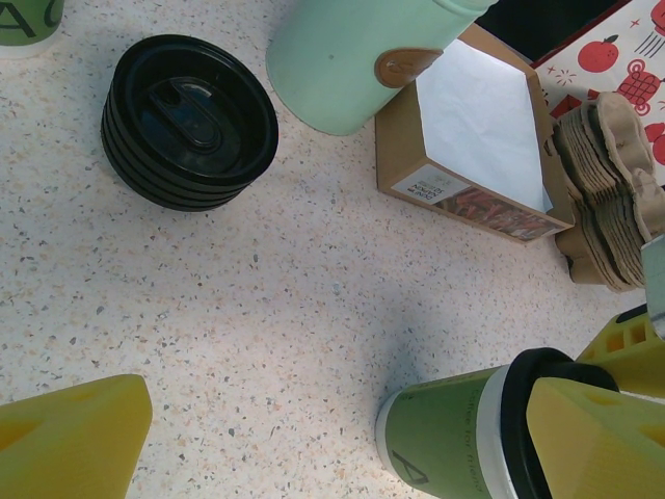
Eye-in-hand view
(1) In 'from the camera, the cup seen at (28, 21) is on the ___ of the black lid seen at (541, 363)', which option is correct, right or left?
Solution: Left
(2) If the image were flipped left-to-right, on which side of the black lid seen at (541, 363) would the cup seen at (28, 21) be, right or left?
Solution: Right
